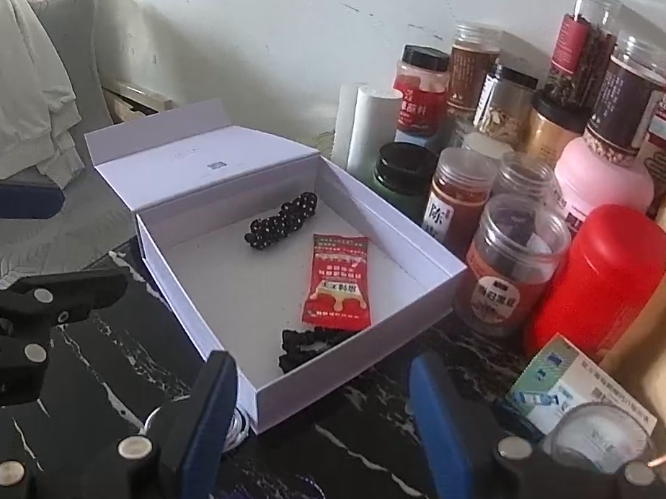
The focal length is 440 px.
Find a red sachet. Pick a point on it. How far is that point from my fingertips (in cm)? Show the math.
Where the fingertips would meet: at (325, 368), depth ≈ 12.9 cm
Red sachet: at (339, 279), depth ≈ 42.4 cm
Forward = object depth - fingertip depth = 42.4 - 12.9 = 29.5 cm
Right of the fingertips ≈ 1.5 cm
Down from the fingertips ≈ -0.4 cm
Distance = sqrt(forward^2 + right^2 + down^2) = sqrt(29.5^2 + 1.5^2 + (-0.4)^2) = 29.5 cm
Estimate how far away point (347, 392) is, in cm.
35.0
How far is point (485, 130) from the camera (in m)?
0.467
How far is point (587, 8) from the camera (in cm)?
36.1
